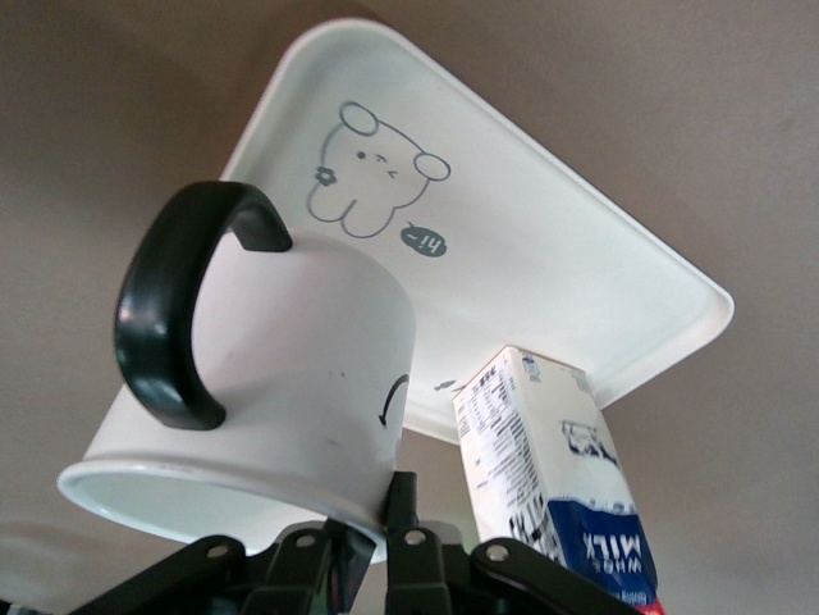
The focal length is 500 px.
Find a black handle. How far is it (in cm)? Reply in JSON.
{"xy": [166, 272], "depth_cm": 9.2}
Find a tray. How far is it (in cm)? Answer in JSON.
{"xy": [374, 150], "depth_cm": 23.1}
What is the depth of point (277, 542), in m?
0.12
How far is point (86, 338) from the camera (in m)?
0.31
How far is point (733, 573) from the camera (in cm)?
74.5
